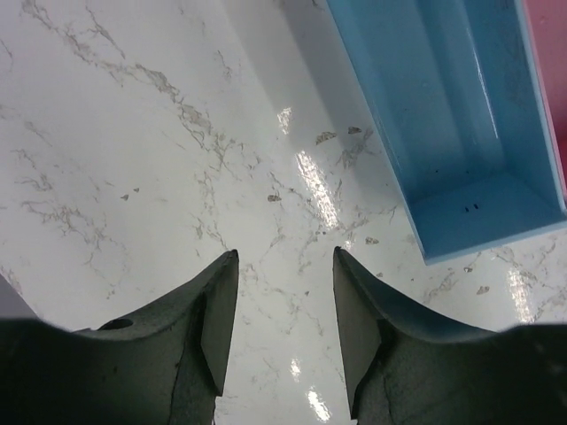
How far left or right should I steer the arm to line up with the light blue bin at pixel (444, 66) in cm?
10.1 to the right

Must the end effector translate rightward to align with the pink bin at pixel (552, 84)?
Yes.

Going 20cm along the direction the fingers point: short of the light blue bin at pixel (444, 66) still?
No.

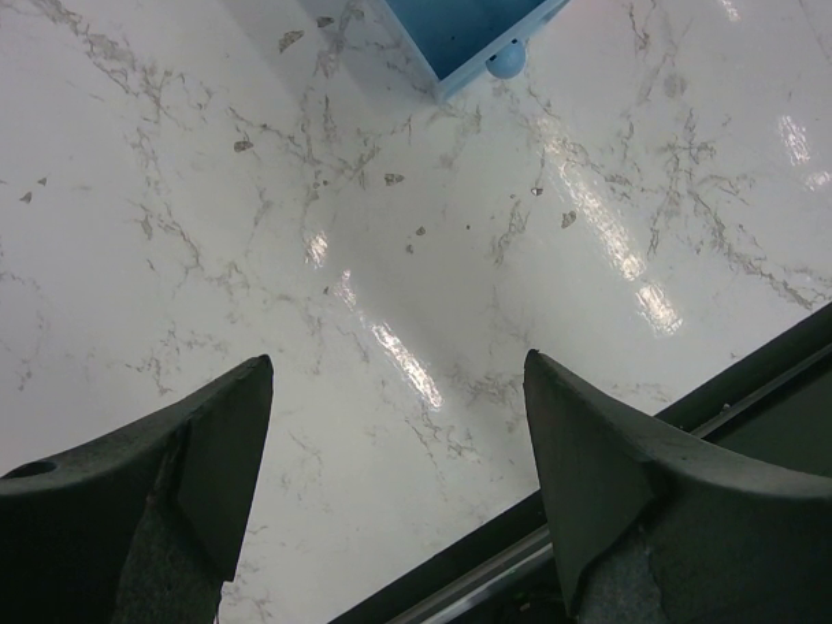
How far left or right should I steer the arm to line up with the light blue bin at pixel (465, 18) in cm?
3.6 to the right

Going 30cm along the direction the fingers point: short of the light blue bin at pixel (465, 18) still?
No.

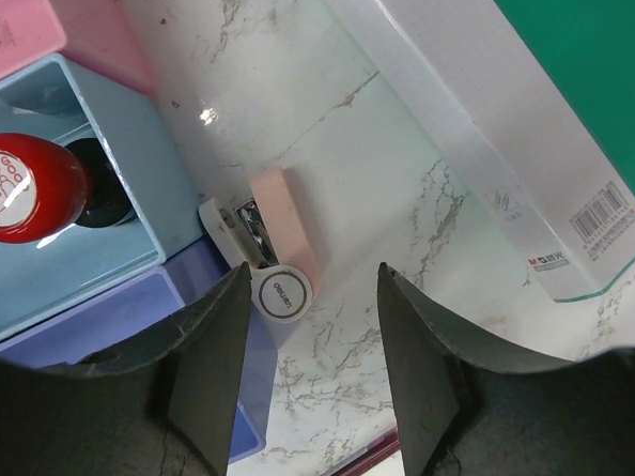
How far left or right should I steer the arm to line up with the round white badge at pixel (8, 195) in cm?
9.4 to the left

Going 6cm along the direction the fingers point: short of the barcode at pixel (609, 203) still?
No.

